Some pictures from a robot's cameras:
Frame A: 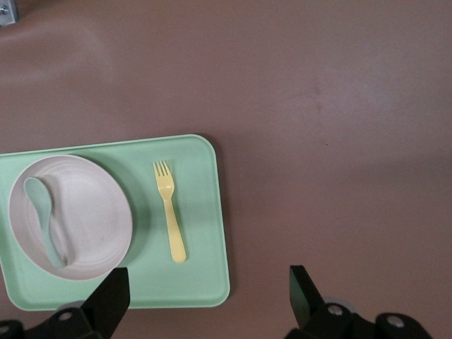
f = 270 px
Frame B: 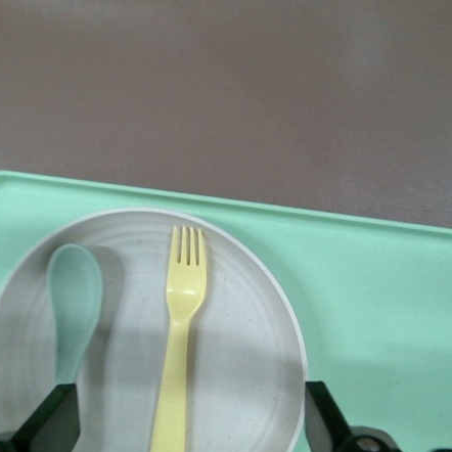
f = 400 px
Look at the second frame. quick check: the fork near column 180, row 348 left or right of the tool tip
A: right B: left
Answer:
B
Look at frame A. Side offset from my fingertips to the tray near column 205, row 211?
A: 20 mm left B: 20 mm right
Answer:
A
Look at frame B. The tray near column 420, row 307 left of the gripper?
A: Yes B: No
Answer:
B
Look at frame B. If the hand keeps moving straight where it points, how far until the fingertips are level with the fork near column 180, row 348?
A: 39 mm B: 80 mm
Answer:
B
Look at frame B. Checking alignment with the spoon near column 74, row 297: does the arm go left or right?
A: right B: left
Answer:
B
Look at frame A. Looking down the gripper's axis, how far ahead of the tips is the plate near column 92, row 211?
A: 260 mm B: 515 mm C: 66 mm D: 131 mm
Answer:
A
